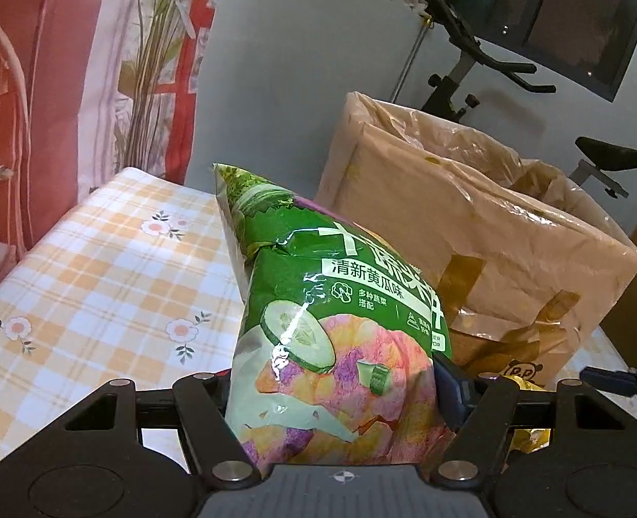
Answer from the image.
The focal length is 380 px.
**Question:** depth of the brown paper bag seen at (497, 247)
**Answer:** 0.264m

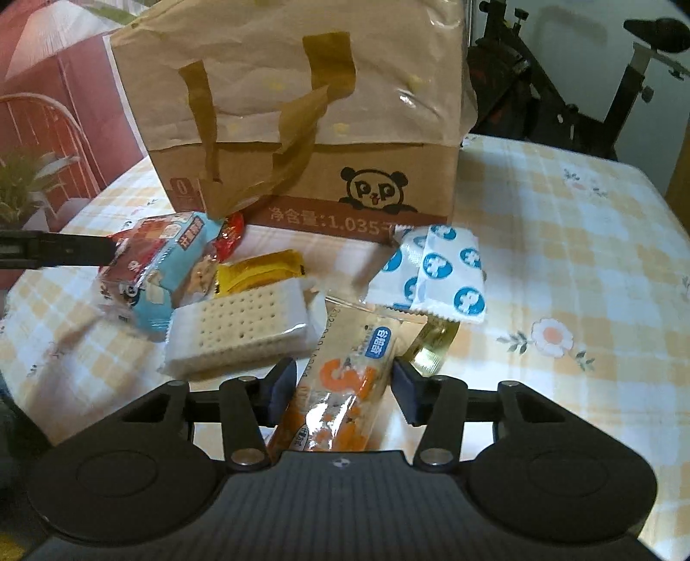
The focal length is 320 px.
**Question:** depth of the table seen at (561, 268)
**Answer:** 0.204m

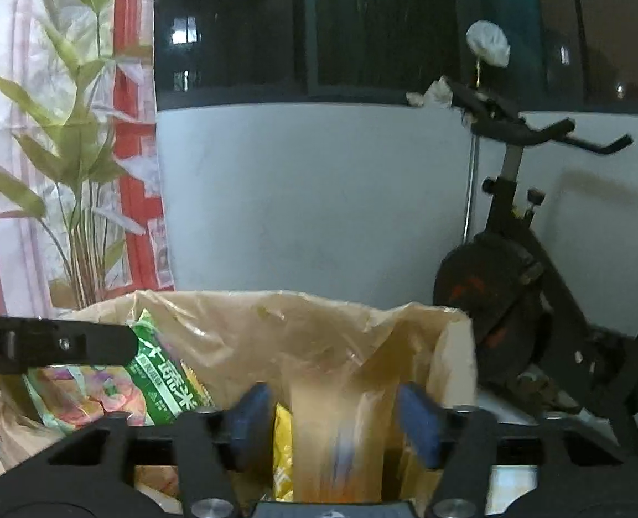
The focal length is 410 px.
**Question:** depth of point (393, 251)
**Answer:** 1.445m

